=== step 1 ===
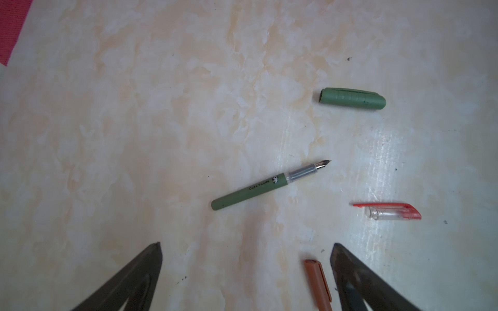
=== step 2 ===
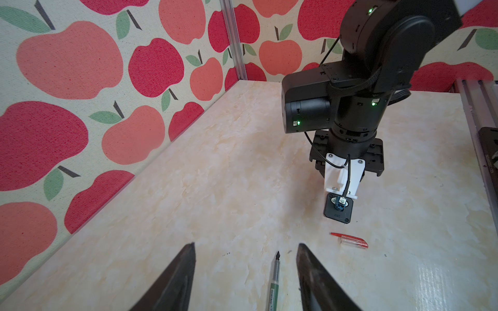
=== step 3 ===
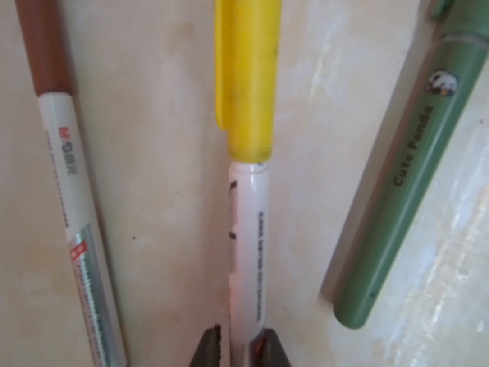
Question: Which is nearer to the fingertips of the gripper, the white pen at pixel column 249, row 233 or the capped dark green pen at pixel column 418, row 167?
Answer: The white pen

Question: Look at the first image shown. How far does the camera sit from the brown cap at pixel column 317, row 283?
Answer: About 15.2 cm

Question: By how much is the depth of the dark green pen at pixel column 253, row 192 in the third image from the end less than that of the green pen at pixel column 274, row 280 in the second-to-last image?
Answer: 9.5 cm

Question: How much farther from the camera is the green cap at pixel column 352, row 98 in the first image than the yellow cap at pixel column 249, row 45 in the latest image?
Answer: 10.2 cm

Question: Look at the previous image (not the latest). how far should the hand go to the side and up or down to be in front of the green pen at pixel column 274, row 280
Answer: Right: 4.7 cm / down: 20.1 cm

